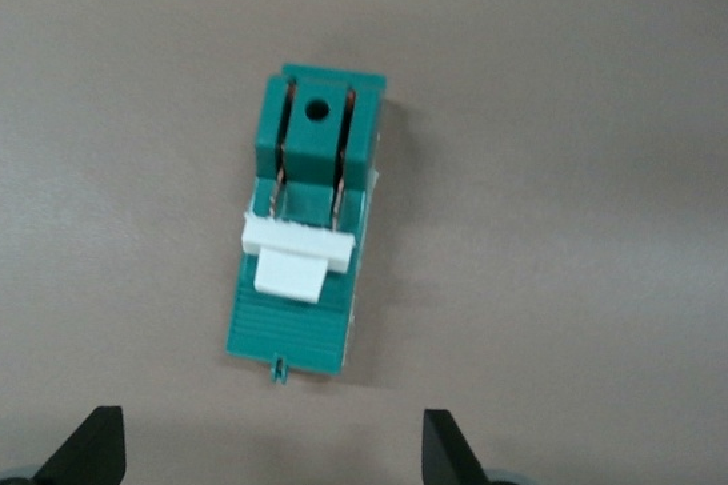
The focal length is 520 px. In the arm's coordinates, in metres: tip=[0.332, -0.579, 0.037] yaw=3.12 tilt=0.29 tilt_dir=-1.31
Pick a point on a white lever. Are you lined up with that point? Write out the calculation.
White lever: pixel (298, 260)
Spot straight below the gripper: (291, 417)
Gap right in the image ≈ 0.009 m
Gap up in the image ≈ 0.058 m
Image right, in the arm's axes = (cos(yaw), sin(yaw)) = (cos(3.12), sin(3.12)) = (-1.000, 0.022)
Image up, in the arm's axes = (-sin(yaw), cos(yaw)) = (-0.022, -1.000)
Move = gap right × image right + gap up × image up = 0.009 × (-1.000, 0.022) + 0.058 × (-0.022, -1.000) = (-0.010, -0.058) m
Goal = tip + move = (0.332, -0.579) + (-0.010, -0.058) = (0.322, -0.637) m
Length of the move = √((-0.010)² + (-0.058)²) = 0.059 m
Lined up (within 0.02 m)? 0.059 ≥ 0.02, so no
